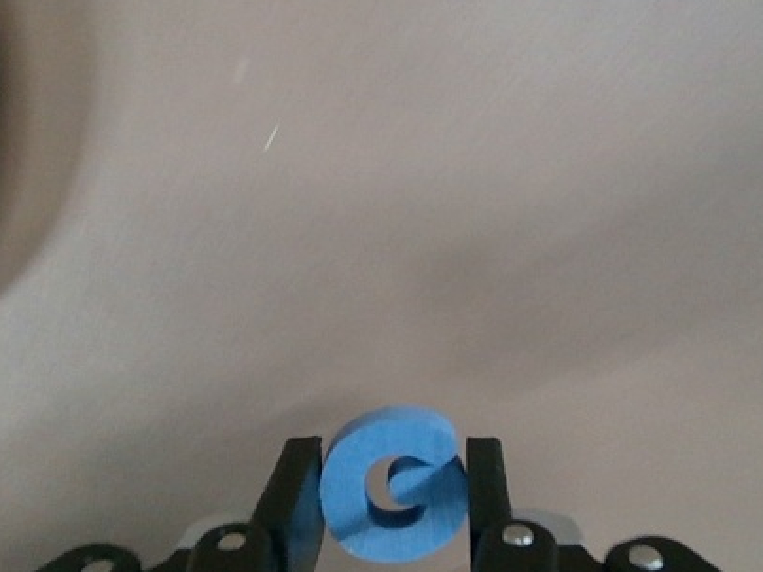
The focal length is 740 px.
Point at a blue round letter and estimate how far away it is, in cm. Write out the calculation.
Pixel: (392, 487)
Edge pixels: (375, 411), (408, 560)
Size in pixels = √((408 − 375)² + (560 − 411)²) = 153 px
True size ≈ 3.3 cm
Depth = focal length × true size / size in pixels = 740 × 3.3 / 153 = 16.0 cm
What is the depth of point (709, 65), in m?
0.203
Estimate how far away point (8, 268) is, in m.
0.207
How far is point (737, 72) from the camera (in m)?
0.204
